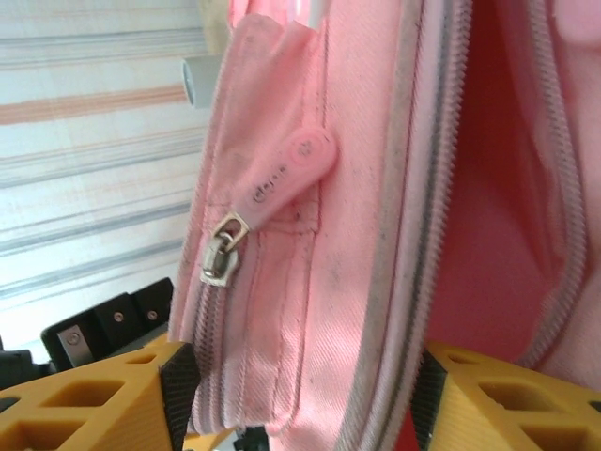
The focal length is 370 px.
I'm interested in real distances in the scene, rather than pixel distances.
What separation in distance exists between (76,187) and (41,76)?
198 millimetres

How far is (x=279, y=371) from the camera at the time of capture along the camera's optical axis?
0.327ft

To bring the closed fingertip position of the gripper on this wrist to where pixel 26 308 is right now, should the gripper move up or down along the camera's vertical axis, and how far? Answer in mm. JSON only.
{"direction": "down", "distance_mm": 123}

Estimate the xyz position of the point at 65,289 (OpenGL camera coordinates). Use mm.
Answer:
(-441, -126, -694)

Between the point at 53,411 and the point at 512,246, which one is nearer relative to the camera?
the point at 53,411

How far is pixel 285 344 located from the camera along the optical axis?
9.9 centimetres

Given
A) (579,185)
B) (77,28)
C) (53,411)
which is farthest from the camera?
(77,28)

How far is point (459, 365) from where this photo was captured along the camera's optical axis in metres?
0.075

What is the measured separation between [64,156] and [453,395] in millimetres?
772

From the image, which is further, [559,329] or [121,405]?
[559,329]

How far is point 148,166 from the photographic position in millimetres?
731

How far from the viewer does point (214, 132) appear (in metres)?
0.107

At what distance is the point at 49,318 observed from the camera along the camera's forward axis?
689 mm

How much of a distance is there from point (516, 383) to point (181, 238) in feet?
2.483

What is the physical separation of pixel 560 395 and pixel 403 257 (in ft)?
0.116

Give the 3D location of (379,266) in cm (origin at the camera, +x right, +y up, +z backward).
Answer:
(1.6, -0.9, -7.3)

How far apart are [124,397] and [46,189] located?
2.433 ft

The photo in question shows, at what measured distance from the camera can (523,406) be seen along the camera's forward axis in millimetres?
70

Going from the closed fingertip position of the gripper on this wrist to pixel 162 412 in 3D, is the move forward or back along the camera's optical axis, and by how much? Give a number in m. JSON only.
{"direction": "back", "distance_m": 0.019}

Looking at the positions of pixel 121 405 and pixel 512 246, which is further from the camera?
pixel 512 246

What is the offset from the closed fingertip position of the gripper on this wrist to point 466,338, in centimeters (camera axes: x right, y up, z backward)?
(5.1, -0.1, -1.8)

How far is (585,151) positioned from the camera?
84 mm

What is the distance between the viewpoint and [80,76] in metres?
0.667

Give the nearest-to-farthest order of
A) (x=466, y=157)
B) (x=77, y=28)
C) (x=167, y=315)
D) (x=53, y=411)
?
(x=53, y=411) → (x=466, y=157) → (x=167, y=315) → (x=77, y=28)

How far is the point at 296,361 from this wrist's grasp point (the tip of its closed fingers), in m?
0.005

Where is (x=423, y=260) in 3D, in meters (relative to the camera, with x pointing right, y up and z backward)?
(0.025, -0.007, -0.073)

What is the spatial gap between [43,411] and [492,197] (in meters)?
0.115
